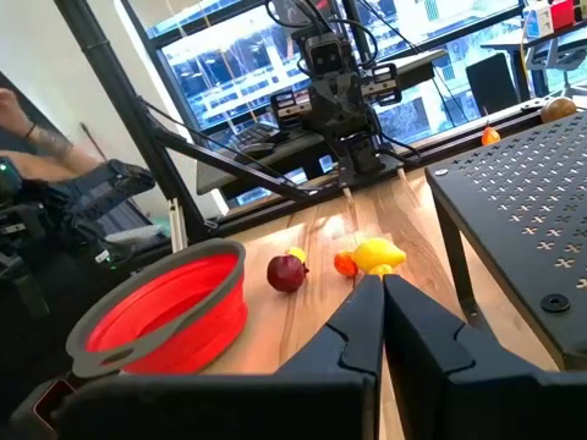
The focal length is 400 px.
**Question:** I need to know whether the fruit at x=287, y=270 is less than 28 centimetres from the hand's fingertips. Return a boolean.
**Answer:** false

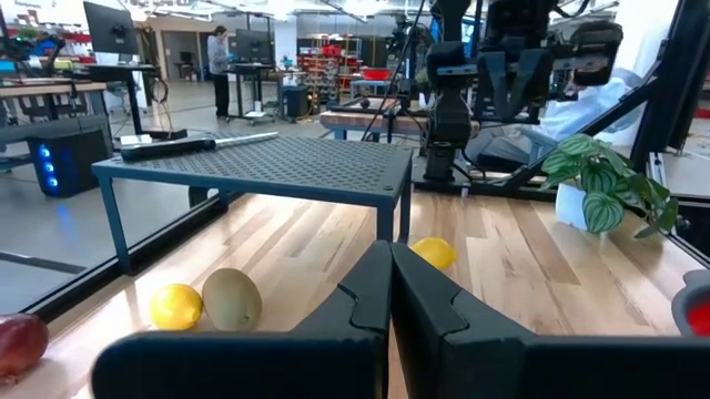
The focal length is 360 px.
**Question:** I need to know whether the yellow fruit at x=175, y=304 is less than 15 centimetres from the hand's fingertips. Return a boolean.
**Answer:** false

